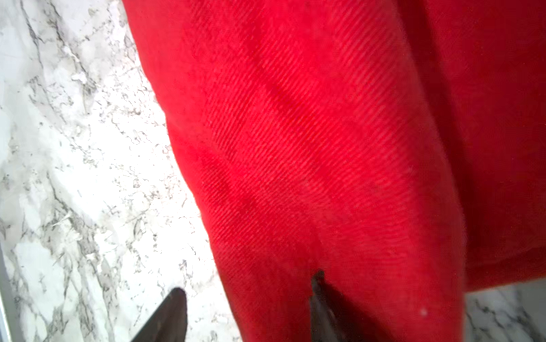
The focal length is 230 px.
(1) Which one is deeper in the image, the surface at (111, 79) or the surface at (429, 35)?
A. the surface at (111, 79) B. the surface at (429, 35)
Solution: A. the surface at (111, 79)
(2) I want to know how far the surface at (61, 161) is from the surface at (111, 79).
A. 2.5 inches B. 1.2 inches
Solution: A. 2.5 inches
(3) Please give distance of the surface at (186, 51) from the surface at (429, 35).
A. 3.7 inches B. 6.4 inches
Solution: A. 3.7 inches
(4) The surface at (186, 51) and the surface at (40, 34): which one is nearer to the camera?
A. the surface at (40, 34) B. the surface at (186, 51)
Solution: B. the surface at (186, 51)
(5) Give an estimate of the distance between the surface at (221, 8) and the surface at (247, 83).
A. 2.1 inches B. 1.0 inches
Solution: B. 1.0 inches
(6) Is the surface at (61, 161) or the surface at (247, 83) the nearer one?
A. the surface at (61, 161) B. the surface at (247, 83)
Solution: B. the surface at (247, 83)
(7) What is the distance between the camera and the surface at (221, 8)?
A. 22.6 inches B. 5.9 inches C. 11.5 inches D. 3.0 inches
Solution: D. 3.0 inches
